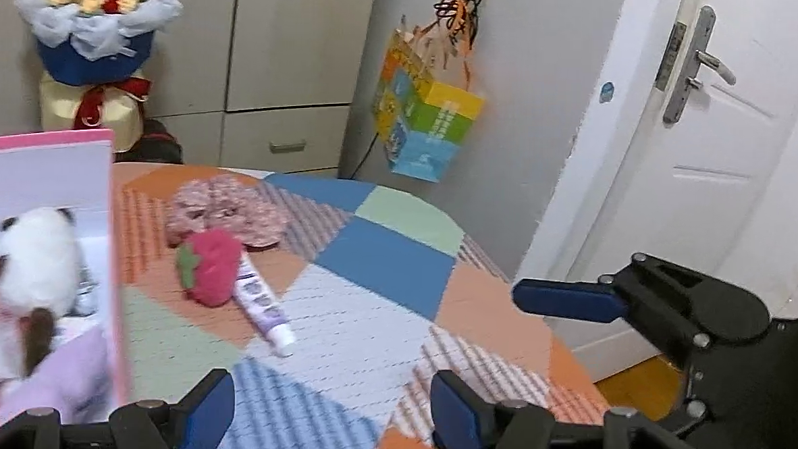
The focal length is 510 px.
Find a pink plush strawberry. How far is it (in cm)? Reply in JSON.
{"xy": [208, 258], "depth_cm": 39.4}
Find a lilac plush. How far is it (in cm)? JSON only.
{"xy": [69, 377], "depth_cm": 23.4}
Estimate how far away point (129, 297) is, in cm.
39.4
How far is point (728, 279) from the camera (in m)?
1.217
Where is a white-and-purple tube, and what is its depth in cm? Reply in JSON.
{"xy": [253, 292], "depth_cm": 41.6}
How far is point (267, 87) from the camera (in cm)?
112.6
